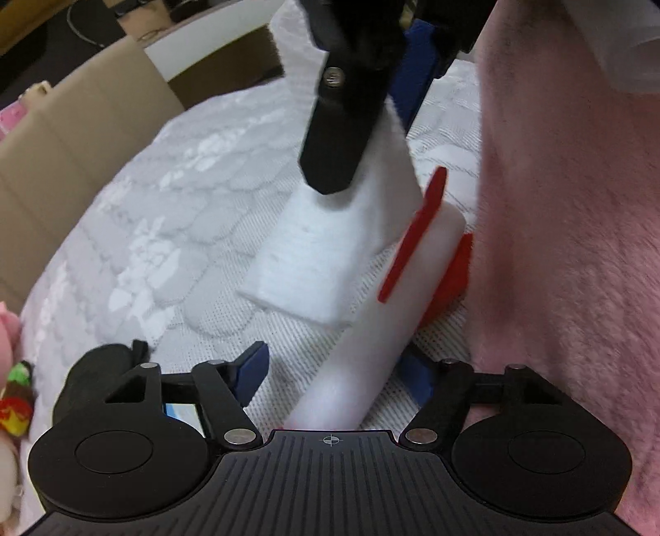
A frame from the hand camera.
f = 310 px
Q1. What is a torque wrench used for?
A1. A torque wrench is used to tighten nuts and bolts to a specific torque.

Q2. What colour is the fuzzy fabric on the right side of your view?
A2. The fuzzy fabric on the right is pink.

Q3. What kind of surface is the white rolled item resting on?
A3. It is resting on a white quilted cover, which looks like bedding on a mattress.

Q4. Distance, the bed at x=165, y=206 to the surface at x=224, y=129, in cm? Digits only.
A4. 18

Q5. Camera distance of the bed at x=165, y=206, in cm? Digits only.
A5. 36

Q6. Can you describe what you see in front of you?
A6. I see a white quilted surface that looks like a bed, with a beige padded panel behind it and fuzzy fabric on the right. A white rolled item with red parts lies near my black gripper jaws, and another black gripper reaches in from the top holding something white. Some colourful toy-like items are at the left edge.

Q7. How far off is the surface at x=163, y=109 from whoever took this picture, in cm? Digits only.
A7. 71

